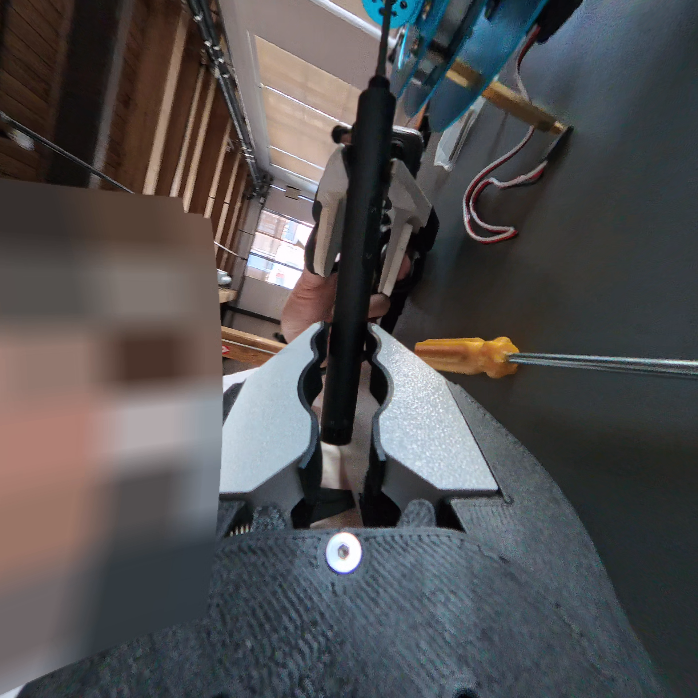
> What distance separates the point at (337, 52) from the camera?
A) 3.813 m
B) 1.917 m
A) 3.813 m
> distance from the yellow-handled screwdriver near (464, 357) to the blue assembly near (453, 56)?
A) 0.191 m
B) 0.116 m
B) 0.116 m
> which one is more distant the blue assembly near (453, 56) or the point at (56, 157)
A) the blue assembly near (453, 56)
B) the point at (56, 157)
B) the point at (56, 157)
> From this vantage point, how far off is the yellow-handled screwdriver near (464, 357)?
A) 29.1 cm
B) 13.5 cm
B) 13.5 cm
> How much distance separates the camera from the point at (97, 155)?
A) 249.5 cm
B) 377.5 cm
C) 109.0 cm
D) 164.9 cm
A) 249.5 cm
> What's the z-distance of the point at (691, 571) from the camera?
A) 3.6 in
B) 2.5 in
B) 2.5 in
